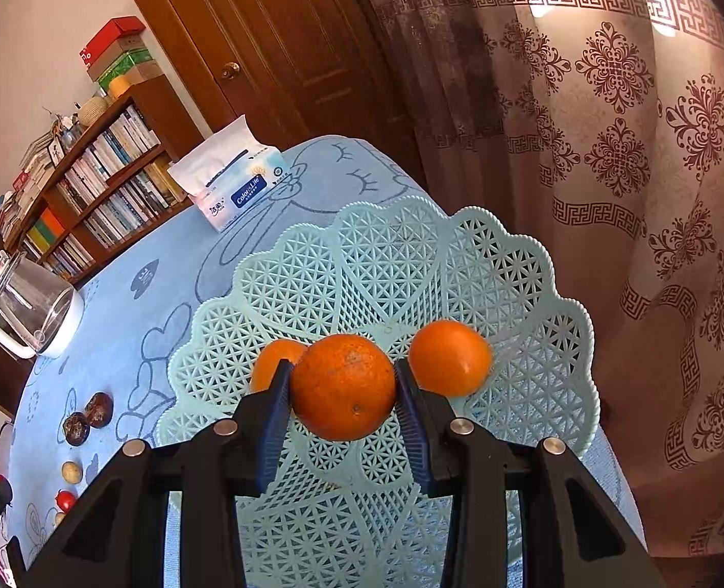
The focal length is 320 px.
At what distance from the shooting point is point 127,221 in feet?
3.755

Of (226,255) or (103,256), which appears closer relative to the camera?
(226,255)

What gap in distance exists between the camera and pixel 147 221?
1.162 m

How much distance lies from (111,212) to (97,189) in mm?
143

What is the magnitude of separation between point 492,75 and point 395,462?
0.823m

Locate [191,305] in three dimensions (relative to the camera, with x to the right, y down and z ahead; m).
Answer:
(-0.173, 0.012, 0.285)

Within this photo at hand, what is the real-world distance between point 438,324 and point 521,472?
0.092 meters

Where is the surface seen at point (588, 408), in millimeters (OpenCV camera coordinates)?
(80, 40, 83)

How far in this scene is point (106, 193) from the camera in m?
0.955

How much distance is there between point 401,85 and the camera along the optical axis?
84.5cm

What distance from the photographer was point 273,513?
12.6cm

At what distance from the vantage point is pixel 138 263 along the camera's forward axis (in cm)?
41.8

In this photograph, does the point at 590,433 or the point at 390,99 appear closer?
the point at 590,433

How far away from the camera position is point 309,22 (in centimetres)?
80.2

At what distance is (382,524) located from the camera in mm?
118

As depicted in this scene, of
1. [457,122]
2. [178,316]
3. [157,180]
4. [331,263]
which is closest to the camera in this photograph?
[331,263]

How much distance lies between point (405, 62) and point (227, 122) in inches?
30.13

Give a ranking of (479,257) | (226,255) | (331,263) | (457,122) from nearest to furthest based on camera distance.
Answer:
(479,257) < (331,263) < (226,255) < (457,122)

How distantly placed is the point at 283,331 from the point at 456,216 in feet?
0.434

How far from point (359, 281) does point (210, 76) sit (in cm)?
123.2

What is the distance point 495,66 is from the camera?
1.792ft

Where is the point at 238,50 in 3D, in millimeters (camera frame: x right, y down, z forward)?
(-444, -914, 846)

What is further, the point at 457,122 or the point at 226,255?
the point at 457,122
